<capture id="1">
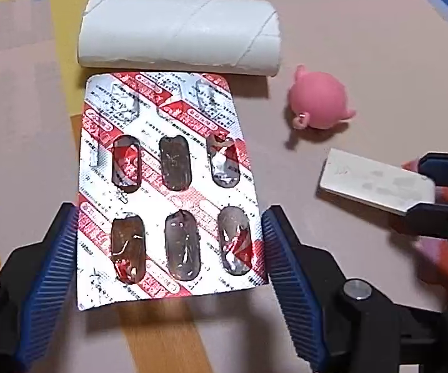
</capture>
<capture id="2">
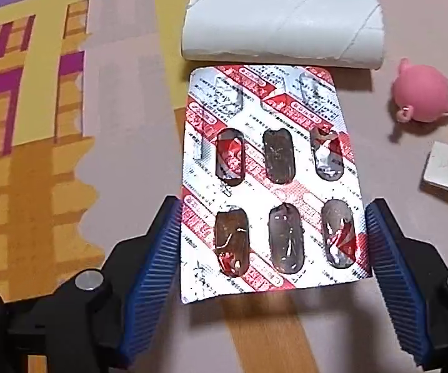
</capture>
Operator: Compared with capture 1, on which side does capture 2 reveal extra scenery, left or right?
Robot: left
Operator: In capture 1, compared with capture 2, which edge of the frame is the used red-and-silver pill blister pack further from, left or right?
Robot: right
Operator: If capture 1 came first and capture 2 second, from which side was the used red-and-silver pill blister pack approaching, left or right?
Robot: left
